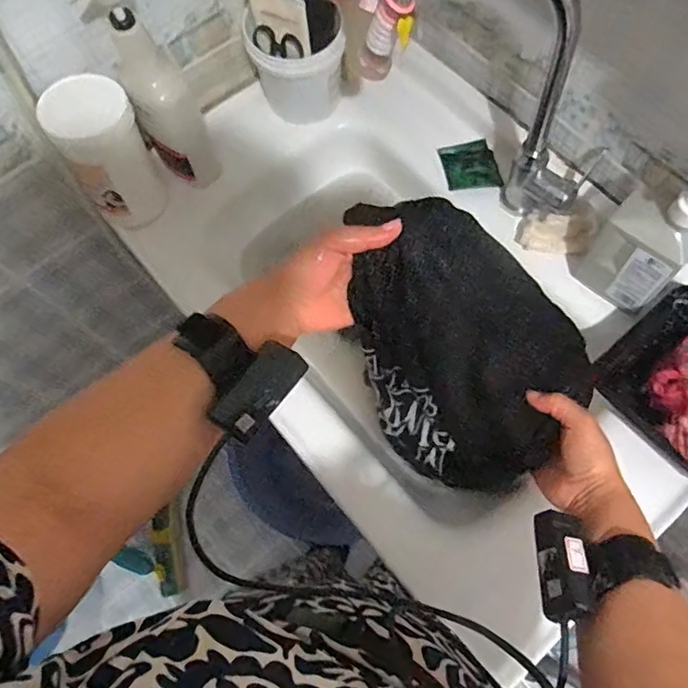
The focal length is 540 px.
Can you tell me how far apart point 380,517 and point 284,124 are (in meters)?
0.546

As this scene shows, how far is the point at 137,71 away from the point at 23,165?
0.701ft

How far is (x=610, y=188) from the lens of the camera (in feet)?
2.155

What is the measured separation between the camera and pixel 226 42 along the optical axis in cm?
74.4

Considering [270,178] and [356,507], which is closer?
[356,507]

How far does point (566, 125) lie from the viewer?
25.70 inches

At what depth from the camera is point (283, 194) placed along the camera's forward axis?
31.71 inches

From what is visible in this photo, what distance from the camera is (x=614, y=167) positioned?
2.086 feet

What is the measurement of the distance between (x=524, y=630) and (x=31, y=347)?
855mm

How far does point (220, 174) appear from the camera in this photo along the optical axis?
2.495 feet

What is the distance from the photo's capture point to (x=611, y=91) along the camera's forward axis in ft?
1.905

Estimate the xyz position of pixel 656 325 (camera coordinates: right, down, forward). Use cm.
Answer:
(35.8, -2.1, 59.6)

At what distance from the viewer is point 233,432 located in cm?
36.1

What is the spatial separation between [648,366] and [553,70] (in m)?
0.340

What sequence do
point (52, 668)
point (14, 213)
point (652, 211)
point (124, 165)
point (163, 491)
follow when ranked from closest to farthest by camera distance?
1. point (52, 668)
2. point (163, 491)
3. point (652, 211)
4. point (124, 165)
5. point (14, 213)

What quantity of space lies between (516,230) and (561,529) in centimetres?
43.6

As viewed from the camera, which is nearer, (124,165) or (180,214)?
(124,165)

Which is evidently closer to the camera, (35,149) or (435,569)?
(435,569)

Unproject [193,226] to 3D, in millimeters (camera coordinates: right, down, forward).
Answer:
(-209, -163, 772)

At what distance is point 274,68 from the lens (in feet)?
2.220

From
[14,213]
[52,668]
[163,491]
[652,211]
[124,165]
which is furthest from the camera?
[14,213]

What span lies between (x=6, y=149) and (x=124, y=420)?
49.8cm

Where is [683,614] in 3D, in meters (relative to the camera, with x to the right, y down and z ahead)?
(0.216, 0.173, 0.323)
